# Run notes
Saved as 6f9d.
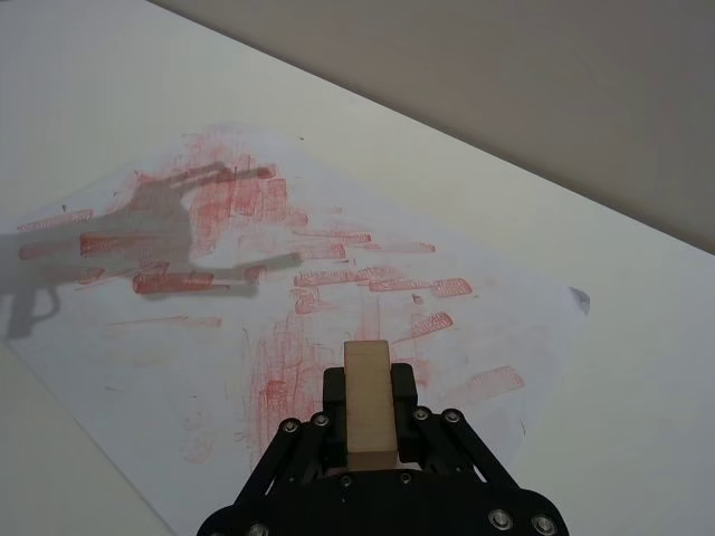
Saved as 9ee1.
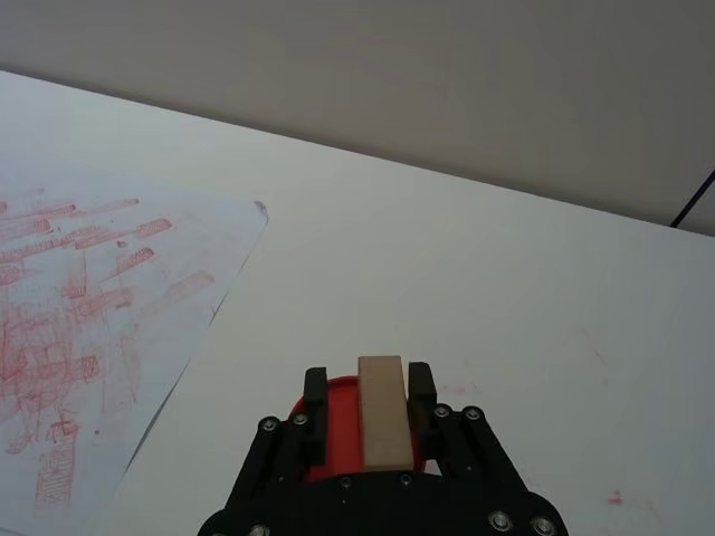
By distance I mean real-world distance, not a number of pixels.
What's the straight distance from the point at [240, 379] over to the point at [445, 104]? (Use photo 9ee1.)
0.232 m
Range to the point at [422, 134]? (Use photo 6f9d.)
0.300 m
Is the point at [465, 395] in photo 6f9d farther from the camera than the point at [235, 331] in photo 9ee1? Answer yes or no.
no
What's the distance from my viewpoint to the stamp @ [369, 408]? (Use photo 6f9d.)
0.150 m
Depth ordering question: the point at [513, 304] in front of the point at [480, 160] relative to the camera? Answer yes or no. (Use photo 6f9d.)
yes
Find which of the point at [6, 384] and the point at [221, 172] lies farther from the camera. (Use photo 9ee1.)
the point at [221, 172]
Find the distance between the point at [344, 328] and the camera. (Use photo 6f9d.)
0.216 m
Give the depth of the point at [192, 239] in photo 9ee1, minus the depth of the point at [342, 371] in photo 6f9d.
0.112 m
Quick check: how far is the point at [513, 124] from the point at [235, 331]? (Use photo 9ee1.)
0.239 m
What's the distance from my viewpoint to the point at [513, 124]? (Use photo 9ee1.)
0.316 m
